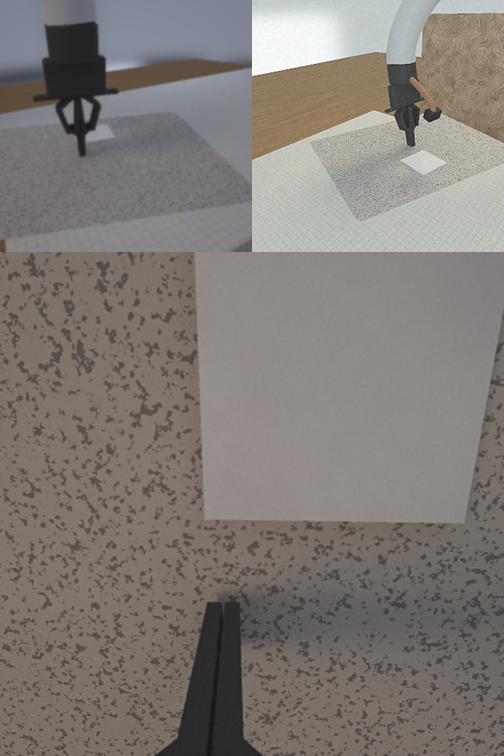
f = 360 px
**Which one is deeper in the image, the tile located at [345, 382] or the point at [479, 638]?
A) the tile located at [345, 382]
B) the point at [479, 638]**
B

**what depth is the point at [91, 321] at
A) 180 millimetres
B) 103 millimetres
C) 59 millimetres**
B

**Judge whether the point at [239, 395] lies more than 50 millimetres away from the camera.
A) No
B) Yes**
B

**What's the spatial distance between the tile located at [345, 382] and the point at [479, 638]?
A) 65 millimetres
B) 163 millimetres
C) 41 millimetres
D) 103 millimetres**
D

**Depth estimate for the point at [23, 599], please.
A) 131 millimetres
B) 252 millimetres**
A

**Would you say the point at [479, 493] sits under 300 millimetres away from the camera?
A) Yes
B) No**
A

